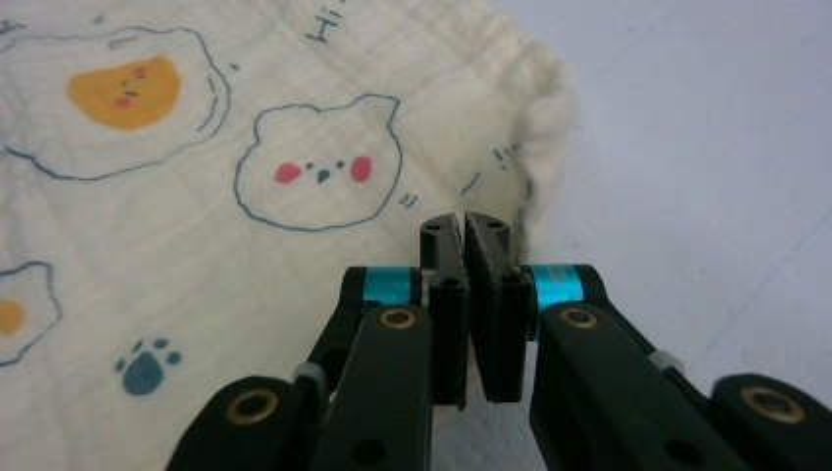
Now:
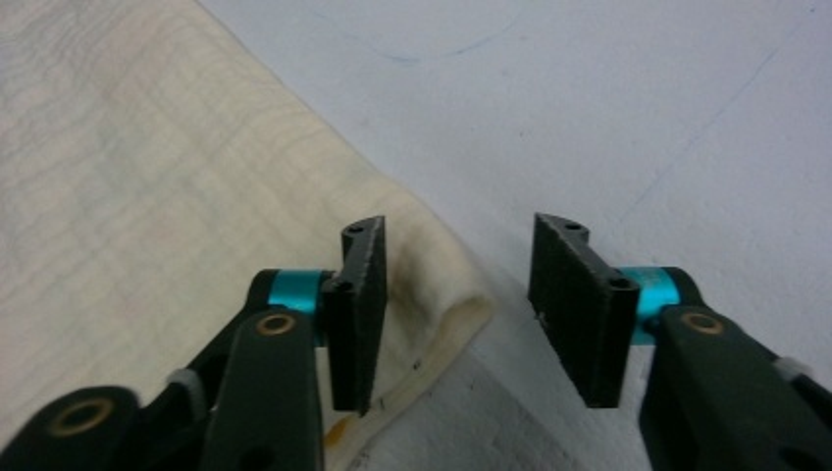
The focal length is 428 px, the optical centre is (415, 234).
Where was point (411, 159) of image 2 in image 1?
hidden
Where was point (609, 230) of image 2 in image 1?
hidden
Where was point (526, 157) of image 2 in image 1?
hidden
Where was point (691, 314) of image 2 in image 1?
on the gripper
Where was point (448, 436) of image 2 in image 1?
out of view
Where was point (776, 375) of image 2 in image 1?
on the gripper
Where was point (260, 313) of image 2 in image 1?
on the gripper
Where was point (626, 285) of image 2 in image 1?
on the gripper
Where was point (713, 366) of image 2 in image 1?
on the gripper
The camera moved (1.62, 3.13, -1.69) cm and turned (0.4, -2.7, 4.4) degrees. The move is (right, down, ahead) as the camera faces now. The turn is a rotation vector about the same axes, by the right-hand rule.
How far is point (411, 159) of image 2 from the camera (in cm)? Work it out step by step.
Same point in image 1: hidden, so can't triangulate
Depth ≈ 13.1 cm
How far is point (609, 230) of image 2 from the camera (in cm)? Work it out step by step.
Same point in image 1: hidden, so can't triangulate
Depth ≈ 11.1 cm
